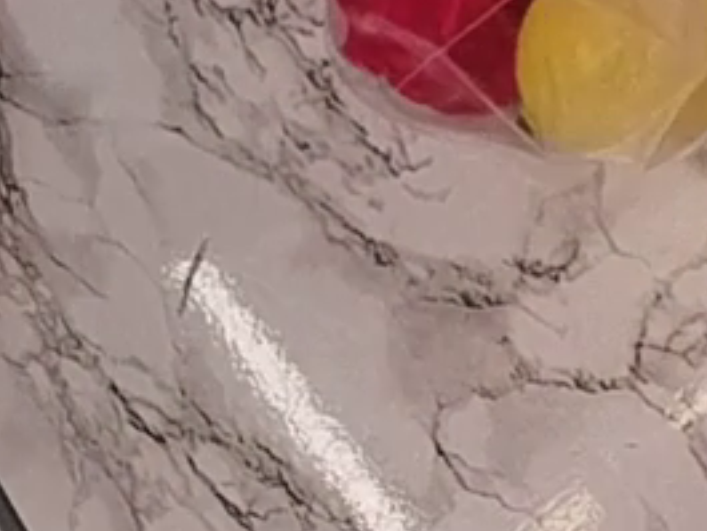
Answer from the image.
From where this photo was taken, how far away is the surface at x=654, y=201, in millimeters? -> Maybe 245 millimeters.
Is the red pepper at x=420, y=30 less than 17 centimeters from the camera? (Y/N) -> N
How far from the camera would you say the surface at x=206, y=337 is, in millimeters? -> About 300 millimeters from the camera.
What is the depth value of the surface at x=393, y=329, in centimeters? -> Around 27.3 centimeters.
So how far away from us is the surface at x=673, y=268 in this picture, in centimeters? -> The depth is 24.1 centimeters.
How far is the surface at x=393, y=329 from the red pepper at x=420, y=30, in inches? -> roughly 3.6 inches
